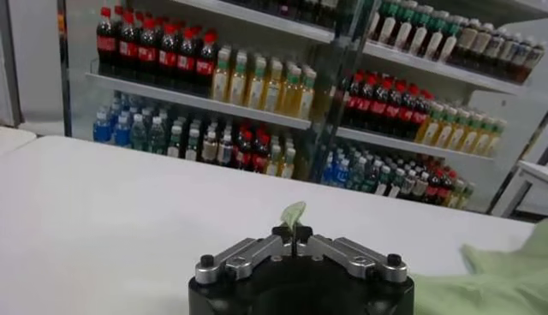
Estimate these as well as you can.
**Question:** The surface at (372,234) to the surface at (270,35), how far, in millimetres?
**Answer:** 1189 mm

**Question:** Which is farther from the spot the photo was taken from, the surface at (380,224) or the surface at (403,106)?
**Answer:** The surface at (403,106)

**Question:** Is the distance from the camera to the surface at (270,35) smaller than the distance from the camera to the surface at (219,93)?
**Answer:** No

**Question:** please estimate depth for the surface at (181,300)
I need it in millimetres.
**Answer:** 254 mm

**Question:** what depth is the surface at (372,234) at
I need it in millimetres.
**Answer:** 424 mm

**Question:** How long would a straight line from the surface at (380,224) to the surface at (403,106) be, in millimetres?
**Answer:** 974 mm

**Question:** distance the surface at (219,93) and the surface at (155,79)
I need it in millimetres.
**Answer:** 255 mm

**Question:** does the surface at (155,79) sit further than 2100 mm away from the lens
**Answer:** No

